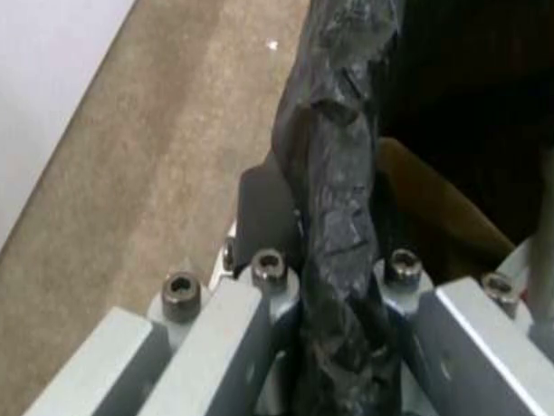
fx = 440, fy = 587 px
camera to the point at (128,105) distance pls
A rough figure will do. About 65 cm
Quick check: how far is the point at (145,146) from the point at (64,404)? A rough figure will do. About 59 cm
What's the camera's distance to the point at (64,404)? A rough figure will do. About 7 cm
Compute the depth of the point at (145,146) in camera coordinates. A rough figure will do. About 63 cm
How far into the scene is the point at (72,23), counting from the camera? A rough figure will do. About 57 cm
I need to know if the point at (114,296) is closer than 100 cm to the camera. Yes
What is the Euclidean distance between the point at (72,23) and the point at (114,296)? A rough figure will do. About 28 cm
